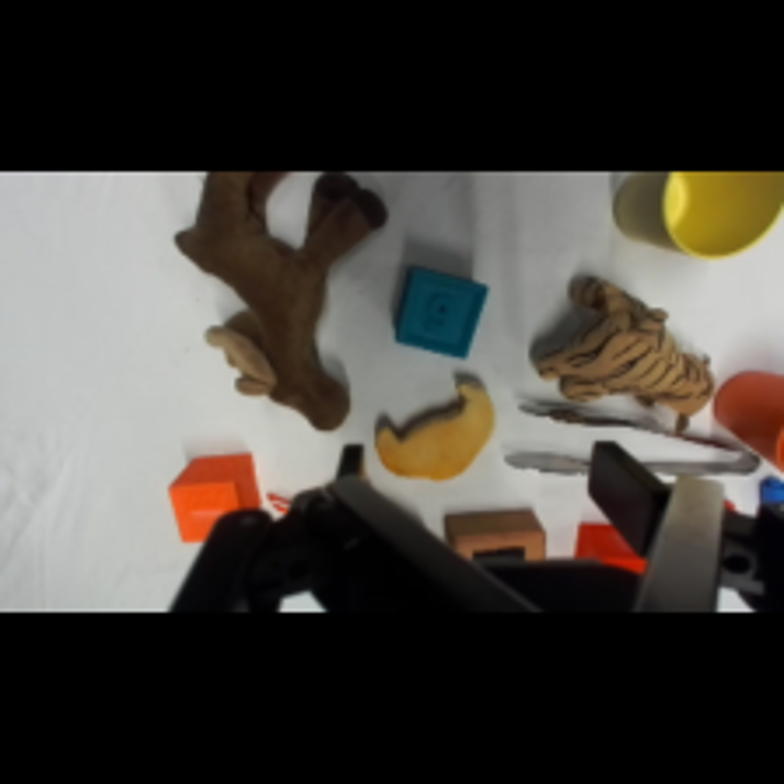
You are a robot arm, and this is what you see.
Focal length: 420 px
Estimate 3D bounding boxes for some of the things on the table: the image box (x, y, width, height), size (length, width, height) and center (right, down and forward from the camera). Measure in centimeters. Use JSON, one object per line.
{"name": "brown moose plush toy", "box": [175, 172, 213, 258], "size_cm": [18.5, 13.7, 6.5], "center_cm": [-8.8, -7.4, 32.5]}
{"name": "tiger plush toy", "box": [536, 280, 178, 154], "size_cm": [12.6, 8.2, 7.7], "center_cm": [18.2, -2.0, 33.9]}
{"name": "orange cube block", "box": [168, 455, 94, 87], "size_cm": [6.2, 5.8, 5.3], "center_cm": [-15.3, 9.0, 38.0]}

